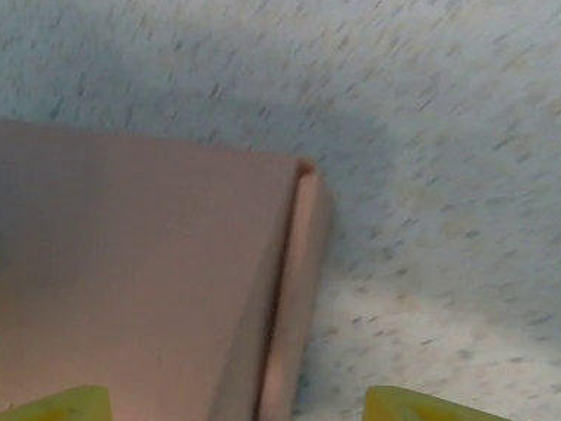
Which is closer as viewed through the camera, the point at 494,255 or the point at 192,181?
the point at 192,181

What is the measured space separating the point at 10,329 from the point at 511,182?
0.164 meters

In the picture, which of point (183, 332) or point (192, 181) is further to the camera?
point (192, 181)

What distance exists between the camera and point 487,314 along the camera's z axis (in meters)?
0.191

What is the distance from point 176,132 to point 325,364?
4.20 inches

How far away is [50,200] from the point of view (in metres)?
0.172

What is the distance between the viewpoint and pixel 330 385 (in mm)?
196

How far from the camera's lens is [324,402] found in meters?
0.195

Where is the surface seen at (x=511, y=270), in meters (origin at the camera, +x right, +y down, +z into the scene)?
(0.074, 0.019, 0.193)

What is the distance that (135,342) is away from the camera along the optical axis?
144 mm

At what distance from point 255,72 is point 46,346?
0.436 feet

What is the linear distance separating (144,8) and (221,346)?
169 mm

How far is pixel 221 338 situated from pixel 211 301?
0.034 feet

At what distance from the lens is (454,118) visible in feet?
0.682

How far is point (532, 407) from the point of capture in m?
0.183

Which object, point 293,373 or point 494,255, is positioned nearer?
point 293,373

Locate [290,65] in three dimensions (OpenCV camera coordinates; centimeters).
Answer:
(0.4, -5.7, 22.6)

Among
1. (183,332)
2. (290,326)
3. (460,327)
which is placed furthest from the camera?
(460,327)

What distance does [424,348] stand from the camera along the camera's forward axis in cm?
19.3

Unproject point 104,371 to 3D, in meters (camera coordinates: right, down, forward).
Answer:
(-0.044, 0.041, 0.141)

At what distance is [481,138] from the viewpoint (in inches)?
8.05

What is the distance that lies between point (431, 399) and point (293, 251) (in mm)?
81

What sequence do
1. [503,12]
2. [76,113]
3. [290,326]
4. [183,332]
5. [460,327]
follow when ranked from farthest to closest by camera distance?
[76,113] > [503,12] > [460,327] > [290,326] > [183,332]
